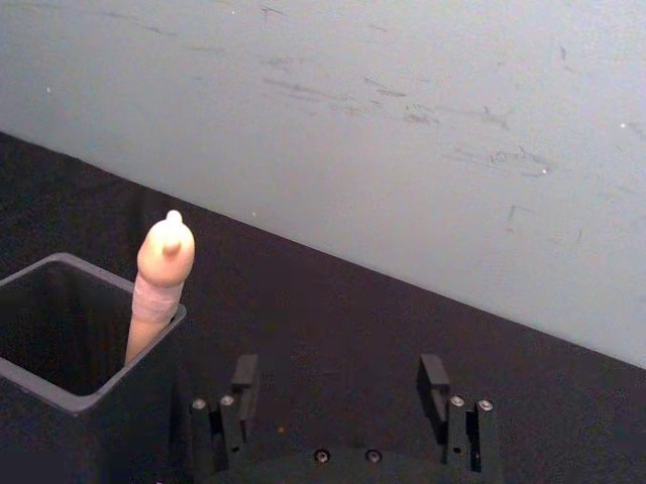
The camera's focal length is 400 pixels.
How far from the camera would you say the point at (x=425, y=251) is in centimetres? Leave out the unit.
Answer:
40.9
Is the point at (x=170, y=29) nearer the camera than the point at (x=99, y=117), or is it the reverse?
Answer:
point at (x=170, y=29)
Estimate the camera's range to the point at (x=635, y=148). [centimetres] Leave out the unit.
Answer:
31.4
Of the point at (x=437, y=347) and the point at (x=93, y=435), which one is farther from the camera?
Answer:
point at (x=437, y=347)
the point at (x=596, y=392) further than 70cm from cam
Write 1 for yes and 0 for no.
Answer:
0
